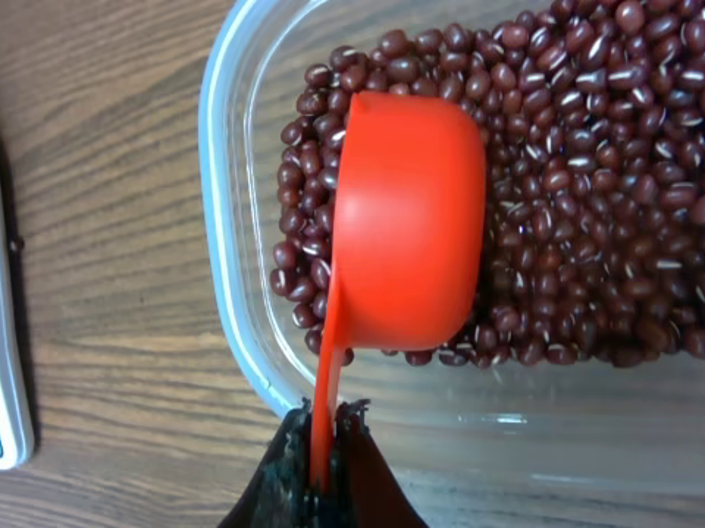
Question: Using the camera on my hand, how far up or down is the scoop near (413, 167) from where I point?
Answer: 1.9 in up

Question: Relative to the gripper, how far over to the left or right is the bowl near (683, 424)?
Answer: 4.0 in right

Question: I need to center on the scoop near (413, 167). Shift left or right?
Answer: Right

